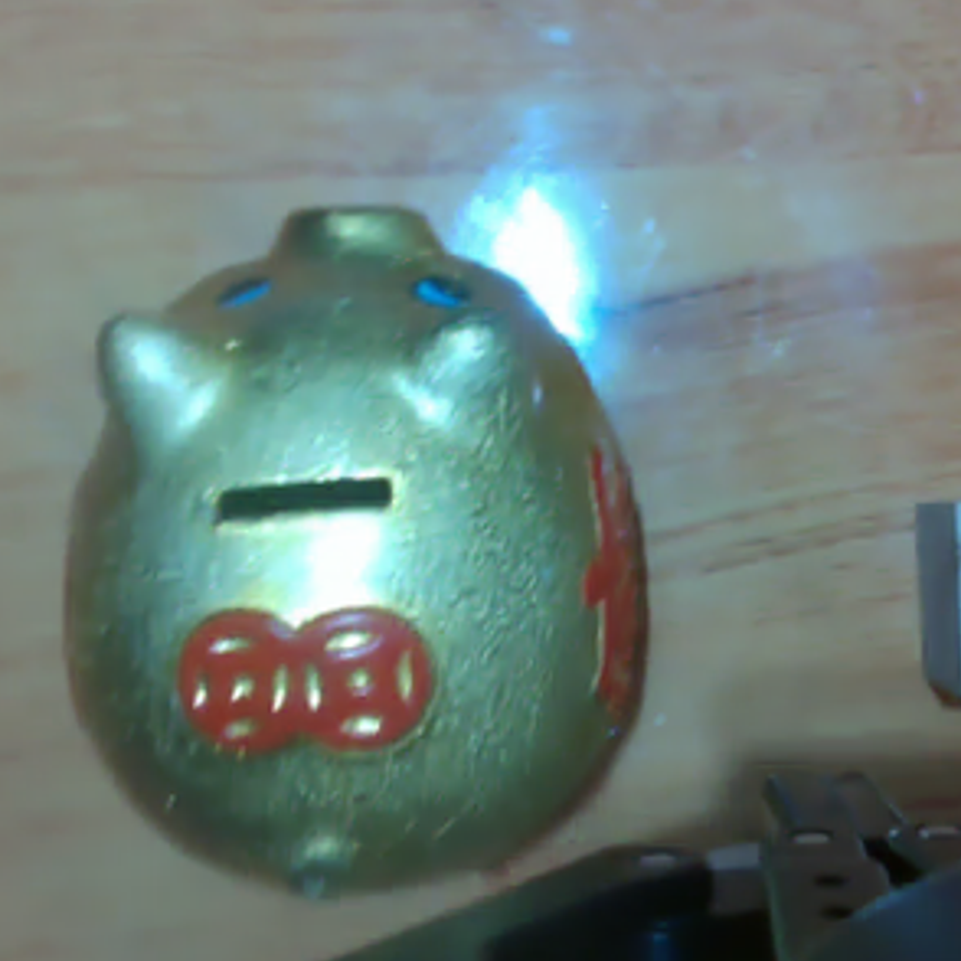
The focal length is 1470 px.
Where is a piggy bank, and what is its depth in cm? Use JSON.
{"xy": [357, 583], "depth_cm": 29.5}
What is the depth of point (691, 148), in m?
0.414
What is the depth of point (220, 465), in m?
0.301
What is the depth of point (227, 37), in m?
0.419
